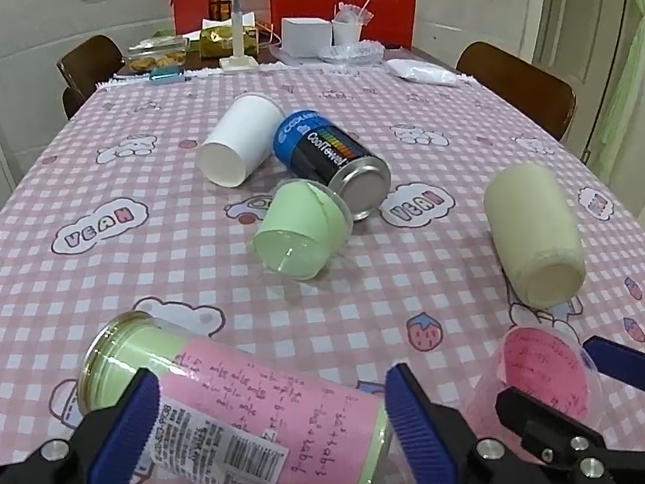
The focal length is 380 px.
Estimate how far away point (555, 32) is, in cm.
139.1
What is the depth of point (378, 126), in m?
0.479
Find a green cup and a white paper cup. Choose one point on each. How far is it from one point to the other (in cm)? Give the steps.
Green cup: pixel (306, 223), depth ≈ 24.5 cm
White paper cup: pixel (241, 141), depth ≈ 33.5 cm
Offset in the image plane ≈ 10.1 cm
Depth offset = 33.5 − 24.5 = 9.0 cm
Total distance = √(offset in the image plane² + depth offset²) = √(10.1² + 9.0²) = 13.5 cm
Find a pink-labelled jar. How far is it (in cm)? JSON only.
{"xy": [292, 448], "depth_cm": 12.7}
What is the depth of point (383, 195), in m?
0.305
